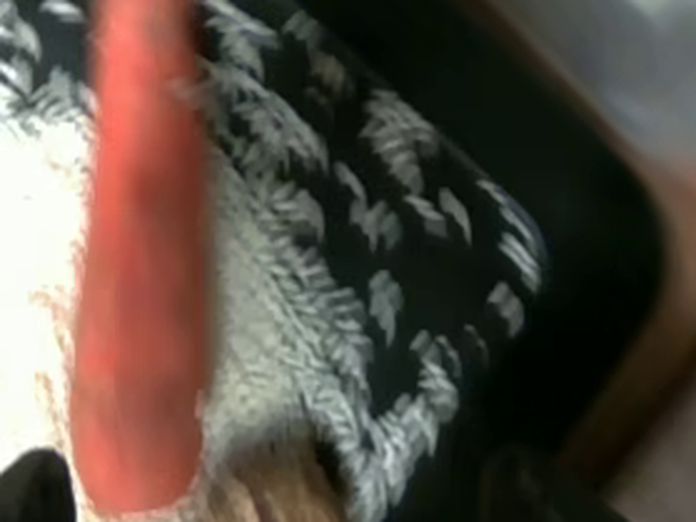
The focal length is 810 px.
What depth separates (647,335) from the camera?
0.235m

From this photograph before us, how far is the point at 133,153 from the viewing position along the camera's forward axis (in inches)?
6.41

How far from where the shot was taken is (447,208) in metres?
0.211

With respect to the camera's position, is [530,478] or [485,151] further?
[485,151]

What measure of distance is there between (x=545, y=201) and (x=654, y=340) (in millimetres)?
59

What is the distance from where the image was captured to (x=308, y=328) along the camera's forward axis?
0.659 feet

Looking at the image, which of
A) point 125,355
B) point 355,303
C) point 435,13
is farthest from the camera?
point 355,303

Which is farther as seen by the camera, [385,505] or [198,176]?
[385,505]

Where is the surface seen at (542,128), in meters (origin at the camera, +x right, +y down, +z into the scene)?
(0.044, -0.030, 0.188)

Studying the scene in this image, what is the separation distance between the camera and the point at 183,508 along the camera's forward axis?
0.593 feet

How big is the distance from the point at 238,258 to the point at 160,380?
41 millimetres

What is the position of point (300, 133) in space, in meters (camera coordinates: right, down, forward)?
(-0.012, -0.031, 0.196)

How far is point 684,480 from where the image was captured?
0.242m

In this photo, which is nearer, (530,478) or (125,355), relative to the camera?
(530,478)

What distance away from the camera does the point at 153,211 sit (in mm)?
163

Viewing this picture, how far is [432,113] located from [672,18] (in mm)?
59

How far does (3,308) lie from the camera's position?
17.6cm

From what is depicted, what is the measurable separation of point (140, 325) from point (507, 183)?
0.334 feet

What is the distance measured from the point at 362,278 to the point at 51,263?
75 mm

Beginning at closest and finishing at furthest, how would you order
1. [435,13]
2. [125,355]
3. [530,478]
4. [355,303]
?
[530,478] < [125,355] < [435,13] < [355,303]

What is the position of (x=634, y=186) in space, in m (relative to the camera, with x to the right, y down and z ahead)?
(0.062, -0.017, 0.182)

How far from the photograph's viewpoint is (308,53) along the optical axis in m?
0.195

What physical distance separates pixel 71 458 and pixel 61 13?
0.101 metres
